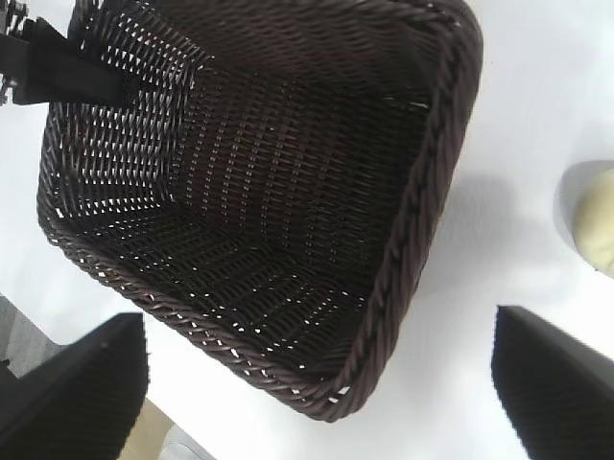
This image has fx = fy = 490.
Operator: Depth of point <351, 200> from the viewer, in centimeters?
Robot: 31.5 centimeters
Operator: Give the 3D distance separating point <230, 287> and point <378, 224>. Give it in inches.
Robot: 3.9 inches
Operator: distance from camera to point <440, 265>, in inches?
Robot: 11.3 inches
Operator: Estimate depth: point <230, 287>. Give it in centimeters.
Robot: 29.3 centimeters
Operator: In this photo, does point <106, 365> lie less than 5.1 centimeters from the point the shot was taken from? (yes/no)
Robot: no
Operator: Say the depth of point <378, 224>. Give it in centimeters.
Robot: 30.6 centimeters
